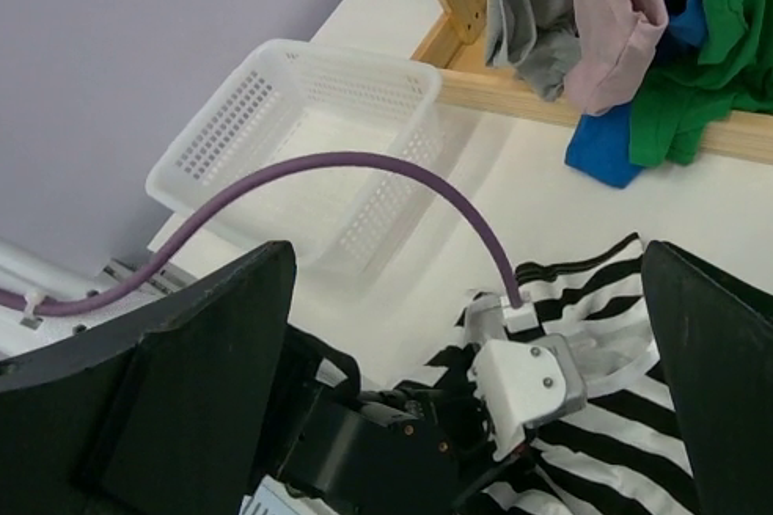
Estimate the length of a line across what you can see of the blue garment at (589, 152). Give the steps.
True size ~ 6.3 cm
Edge pixels: (566, 157), (627, 145)
Size in pixels = sqrt((627 - 566)**2 + (157 - 145)**2) = 62 px
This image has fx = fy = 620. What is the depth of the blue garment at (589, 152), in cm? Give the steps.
Distance from the camera = focal length * true size / size in pixels = 620 * 6.3 / 62 = 63.0 cm
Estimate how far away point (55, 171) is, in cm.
79.7
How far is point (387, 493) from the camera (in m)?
0.28
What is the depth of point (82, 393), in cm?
6.9
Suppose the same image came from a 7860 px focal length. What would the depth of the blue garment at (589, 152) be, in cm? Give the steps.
Distance from the camera = focal length * true size / size in pixels = 7860 * 6.3 / 62 = 798.7 cm
